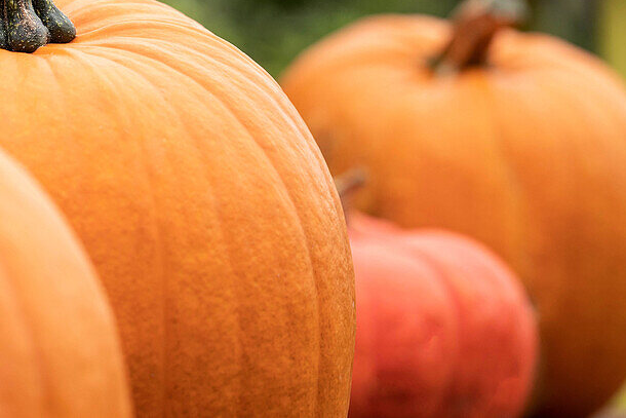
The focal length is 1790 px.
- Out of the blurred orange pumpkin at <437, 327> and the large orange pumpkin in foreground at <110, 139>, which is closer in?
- the large orange pumpkin in foreground
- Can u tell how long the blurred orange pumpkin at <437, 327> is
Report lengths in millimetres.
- roughly 157 mm
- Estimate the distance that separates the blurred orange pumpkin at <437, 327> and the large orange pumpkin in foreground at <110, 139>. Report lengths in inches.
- roughly 12.8 in
